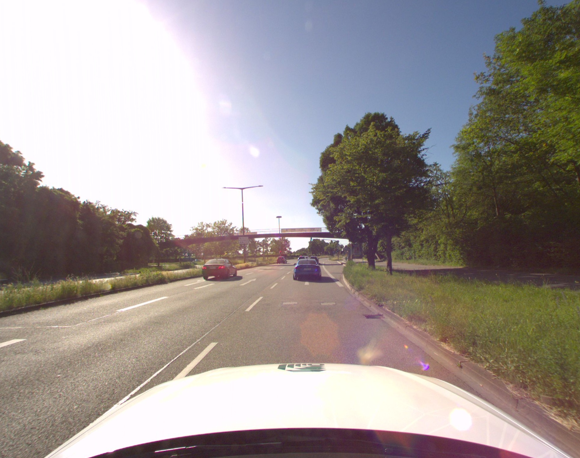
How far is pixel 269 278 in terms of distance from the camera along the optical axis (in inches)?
855

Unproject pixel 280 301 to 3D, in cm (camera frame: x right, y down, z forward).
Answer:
(-34, 256, 995)

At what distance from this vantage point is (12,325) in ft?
23.0

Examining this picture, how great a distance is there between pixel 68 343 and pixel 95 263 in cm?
3972

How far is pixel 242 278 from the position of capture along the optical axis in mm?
21641

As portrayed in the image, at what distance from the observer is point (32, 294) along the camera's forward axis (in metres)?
9.25

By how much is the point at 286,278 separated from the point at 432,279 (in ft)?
33.7

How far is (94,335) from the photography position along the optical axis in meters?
5.81

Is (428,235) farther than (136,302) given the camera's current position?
Yes

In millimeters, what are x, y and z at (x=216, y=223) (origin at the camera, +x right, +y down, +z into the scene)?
(-17616, -1137, 69813)

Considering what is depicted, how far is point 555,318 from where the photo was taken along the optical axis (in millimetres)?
4884

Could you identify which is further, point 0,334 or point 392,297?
point 392,297

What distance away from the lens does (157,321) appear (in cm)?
714

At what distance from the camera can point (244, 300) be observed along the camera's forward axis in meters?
10.3

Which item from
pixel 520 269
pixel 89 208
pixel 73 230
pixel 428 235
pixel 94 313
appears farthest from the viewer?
pixel 89 208

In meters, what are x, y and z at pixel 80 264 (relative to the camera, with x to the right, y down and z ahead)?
(-26.26, 4.55, 36.28)

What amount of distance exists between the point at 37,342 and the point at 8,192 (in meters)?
34.4

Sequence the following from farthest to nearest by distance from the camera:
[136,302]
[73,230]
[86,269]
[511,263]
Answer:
[86,269] > [73,230] > [511,263] > [136,302]

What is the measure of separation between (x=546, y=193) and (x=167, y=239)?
63.6 metres

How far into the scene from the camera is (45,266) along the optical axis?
31057 millimetres

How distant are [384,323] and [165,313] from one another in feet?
19.9

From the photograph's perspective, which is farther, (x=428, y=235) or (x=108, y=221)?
(x=108, y=221)

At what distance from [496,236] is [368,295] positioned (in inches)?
594
